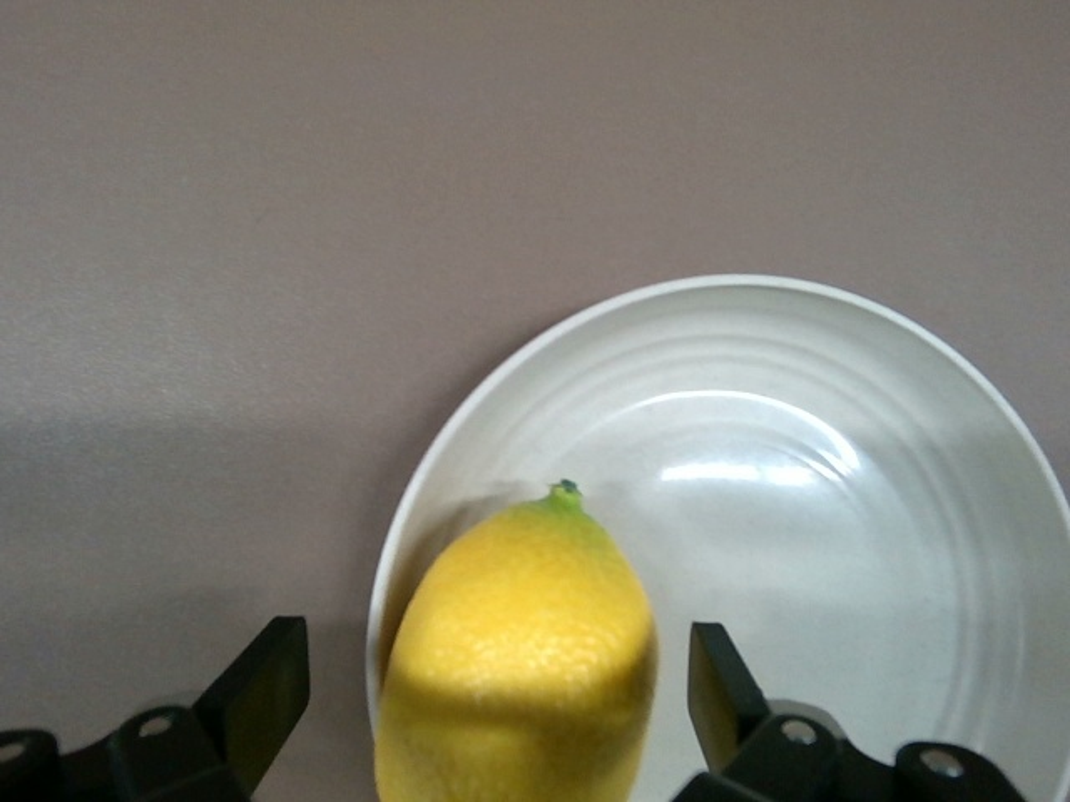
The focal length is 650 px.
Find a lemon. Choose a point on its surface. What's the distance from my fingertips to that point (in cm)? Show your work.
Where the fingertips would meet: at (499, 653), depth ≈ 16.4 cm
Lemon: at (519, 660), depth ≈ 12.6 cm
Ahead = object depth − fingertip depth = 12.6 − 16.4 = -3.8 cm
Right of the fingertips ≈ 0.6 cm
Down from the fingertips ≈ -1.3 cm
Total distance = √(ahead² + right² + down²) = √((-3.8)² + 0.6² + (-1.3)²) = 4.1 cm
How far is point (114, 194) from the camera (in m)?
0.178
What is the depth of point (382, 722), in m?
0.135
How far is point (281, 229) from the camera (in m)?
0.183
